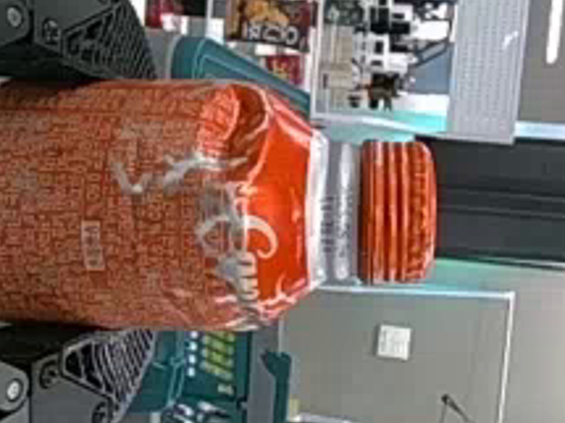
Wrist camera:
For the spot at (x=479, y=374) versus the spot at (x=174, y=64), the deeper object is the spot at (x=479, y=374).
Behind the spot at (x=511, y=56), at a greater camera distance, sits the spot at (x=406, y=405), by 0.74 metres.
The spot at (x=398, y=392) and the spot at (x=327, y=95) differ in depth, and the closer of them is the spot at (x=327, y=95).
Relative to the camera, the spot at (x=327, y=353) sits at a depth of 2.32 metres.
A straight line from the spot at (x=174, y=64) to the spot at (x=398, y=392) would be 2.21 metres long.
As the crow flies, the spot at (x=327, y=95) to the spot at (x=479, y=374) is 1.35 metres.
A straight line from the spot at (x=511, y=56) to the spot at (x=327, y=353) would be 1.37 metres long.
